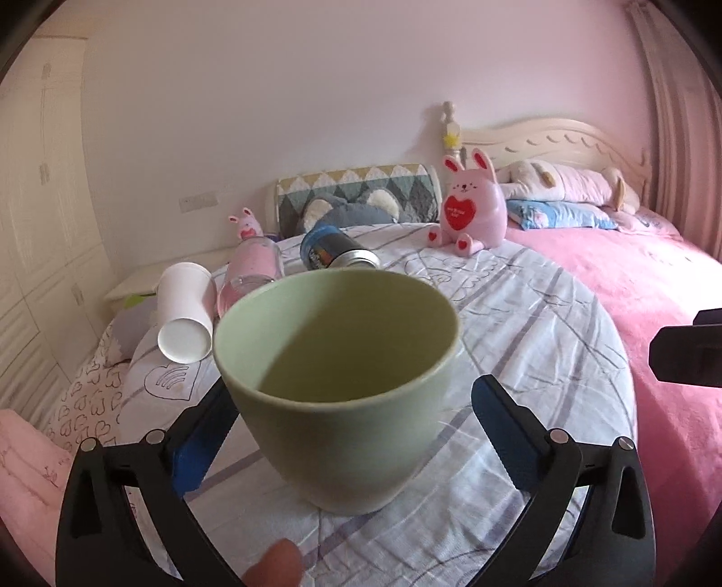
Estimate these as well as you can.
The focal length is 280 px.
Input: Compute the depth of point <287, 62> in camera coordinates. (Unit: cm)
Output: approximately 92.5 cm
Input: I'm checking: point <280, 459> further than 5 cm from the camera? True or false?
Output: true
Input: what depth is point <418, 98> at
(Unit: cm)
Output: approximately 101.3 cm
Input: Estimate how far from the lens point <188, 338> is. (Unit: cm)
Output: approximately 20.9 cm
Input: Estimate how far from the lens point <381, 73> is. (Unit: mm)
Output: approximately 958 mm
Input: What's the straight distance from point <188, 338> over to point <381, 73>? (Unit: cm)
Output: approximately 131.4 cm
